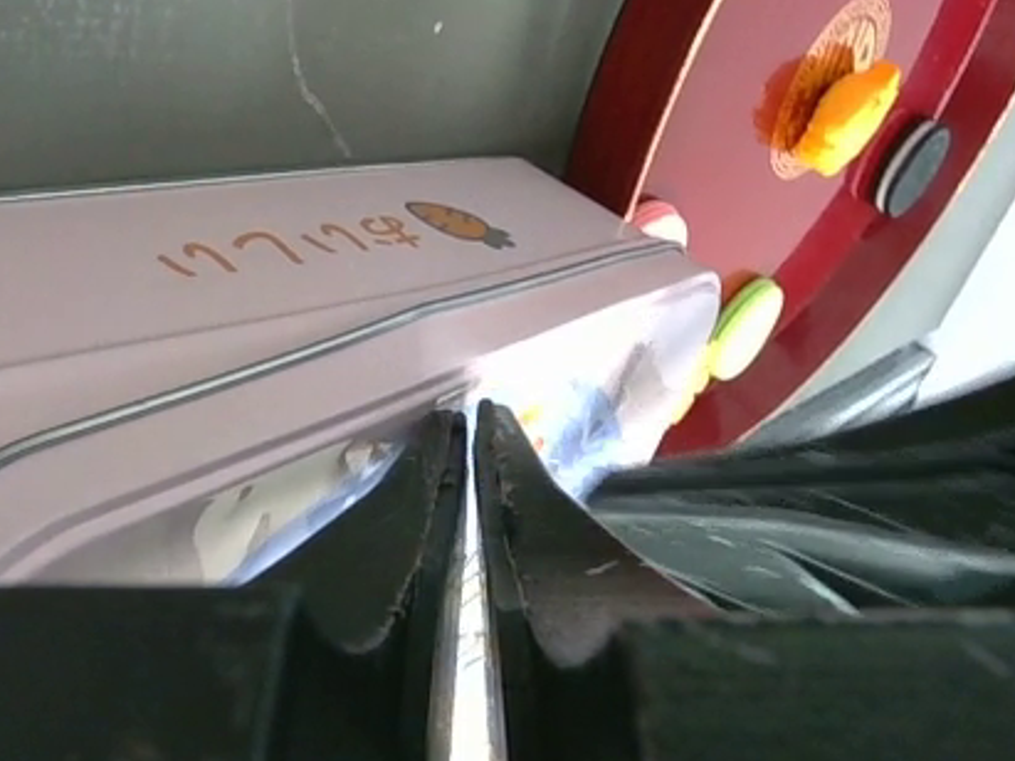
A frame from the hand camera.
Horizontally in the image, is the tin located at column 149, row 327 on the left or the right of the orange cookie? left
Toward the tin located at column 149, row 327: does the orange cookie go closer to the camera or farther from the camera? closer
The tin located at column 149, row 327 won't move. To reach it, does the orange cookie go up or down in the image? down
